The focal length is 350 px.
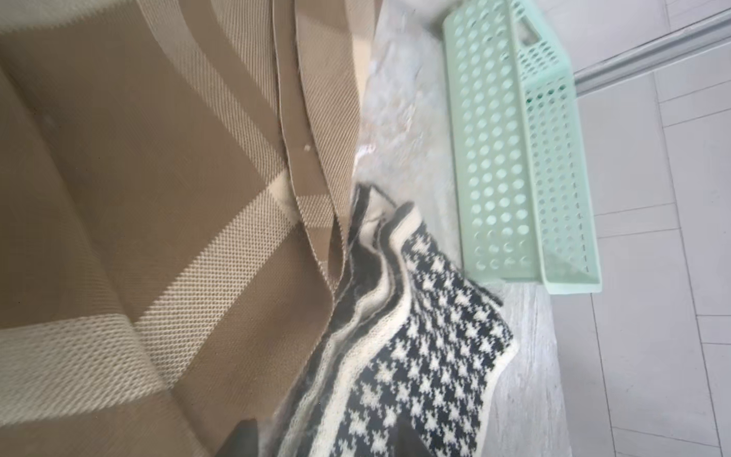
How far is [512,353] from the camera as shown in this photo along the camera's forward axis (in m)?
0.436

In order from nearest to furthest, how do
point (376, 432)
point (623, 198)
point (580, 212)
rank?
1. point (376, 432)
2. point (580, 212)
3. point (623, 198)

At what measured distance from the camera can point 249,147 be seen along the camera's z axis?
0.644 feet

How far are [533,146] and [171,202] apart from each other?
557 millimetres

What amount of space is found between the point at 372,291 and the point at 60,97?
21.0cm

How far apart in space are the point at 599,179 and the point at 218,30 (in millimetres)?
715

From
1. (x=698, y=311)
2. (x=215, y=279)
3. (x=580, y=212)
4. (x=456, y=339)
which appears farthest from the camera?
(x=698, y=311)

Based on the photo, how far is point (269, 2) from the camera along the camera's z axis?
0.696 feet

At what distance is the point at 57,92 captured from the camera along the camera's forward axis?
0.131m

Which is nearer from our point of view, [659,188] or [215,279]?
[215,279]

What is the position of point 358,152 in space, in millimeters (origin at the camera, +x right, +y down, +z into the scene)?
(-8, -56, 274)

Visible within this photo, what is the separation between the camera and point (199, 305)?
0.165 m

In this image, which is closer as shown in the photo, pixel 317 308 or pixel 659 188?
pixel 317 308

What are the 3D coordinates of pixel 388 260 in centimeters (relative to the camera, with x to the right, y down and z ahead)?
(1.7, 2.4, 28.1)

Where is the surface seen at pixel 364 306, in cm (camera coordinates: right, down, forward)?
(-0.2, 5.4, 25.7)

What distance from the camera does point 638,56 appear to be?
0.577 meters

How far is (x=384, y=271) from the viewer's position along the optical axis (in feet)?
0.906

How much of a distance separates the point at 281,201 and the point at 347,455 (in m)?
0.160

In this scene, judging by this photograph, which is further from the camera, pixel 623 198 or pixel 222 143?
pixel 623 198

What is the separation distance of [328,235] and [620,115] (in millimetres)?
687

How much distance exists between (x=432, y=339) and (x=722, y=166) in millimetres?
590

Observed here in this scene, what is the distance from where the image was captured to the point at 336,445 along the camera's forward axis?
22.1cm

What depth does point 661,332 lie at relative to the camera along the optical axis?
62.2cm
